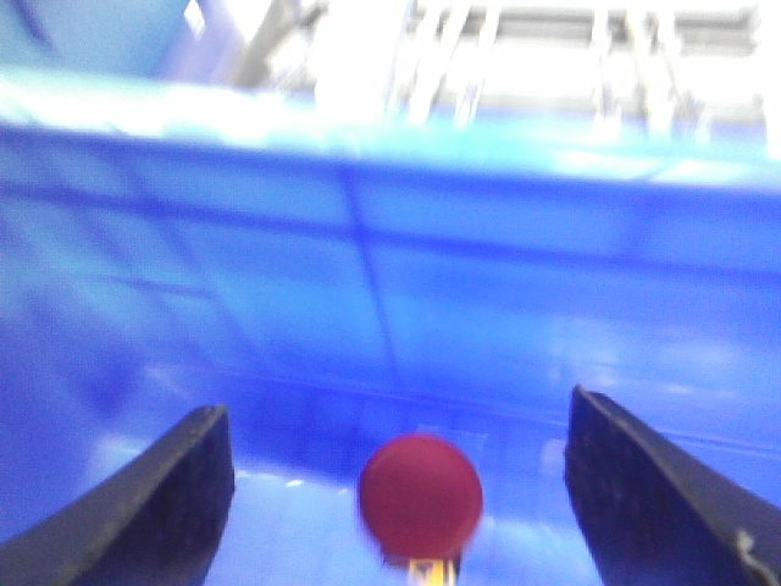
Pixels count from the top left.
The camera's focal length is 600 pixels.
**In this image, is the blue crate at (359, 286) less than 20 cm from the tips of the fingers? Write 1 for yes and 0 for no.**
1

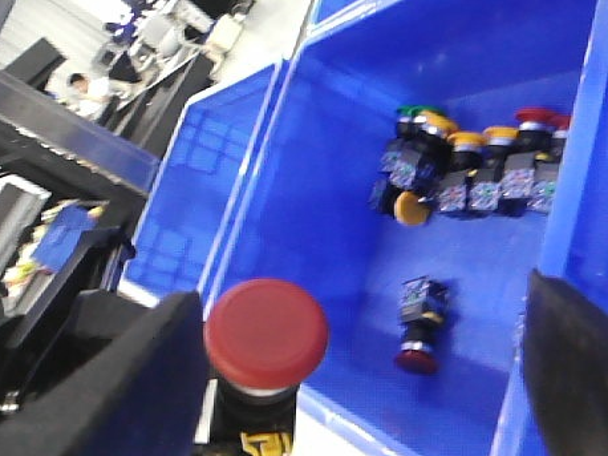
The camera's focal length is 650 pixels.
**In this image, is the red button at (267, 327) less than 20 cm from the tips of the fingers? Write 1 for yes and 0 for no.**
1

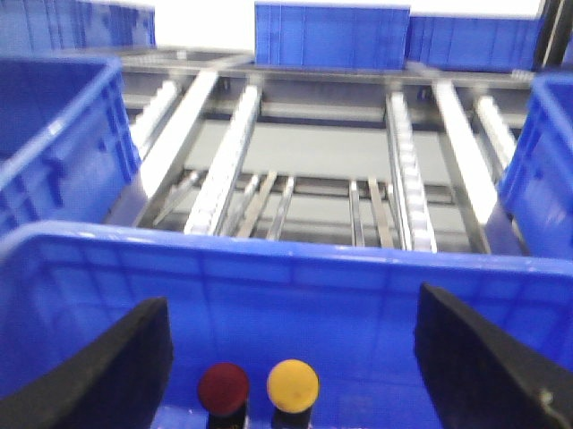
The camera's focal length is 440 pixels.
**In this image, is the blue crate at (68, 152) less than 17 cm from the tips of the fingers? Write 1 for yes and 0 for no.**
0

